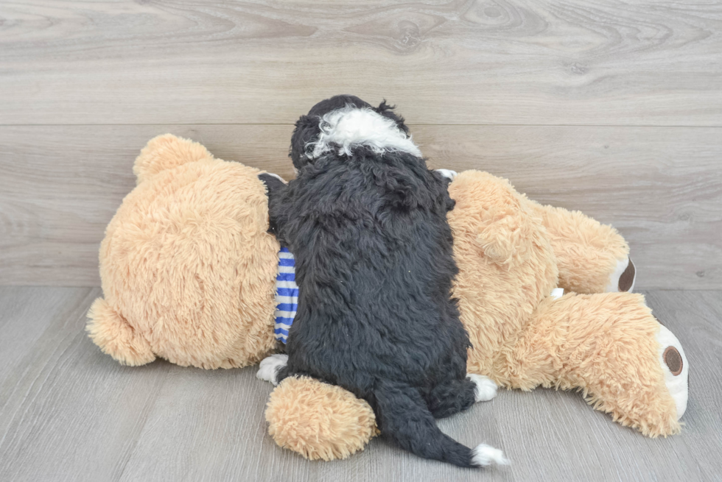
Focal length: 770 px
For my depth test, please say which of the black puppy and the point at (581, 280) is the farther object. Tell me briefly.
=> The point at (581, 280), by depth.
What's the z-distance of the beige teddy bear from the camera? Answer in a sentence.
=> The beige teddy bear sits about 88.4 cm away.
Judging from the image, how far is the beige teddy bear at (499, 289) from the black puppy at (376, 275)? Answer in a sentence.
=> That's roughly 16.1 cm.
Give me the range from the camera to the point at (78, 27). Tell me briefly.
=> 98.2 cm.
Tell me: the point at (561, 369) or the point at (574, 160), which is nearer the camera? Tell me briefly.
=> Going with the point at (561, 369).
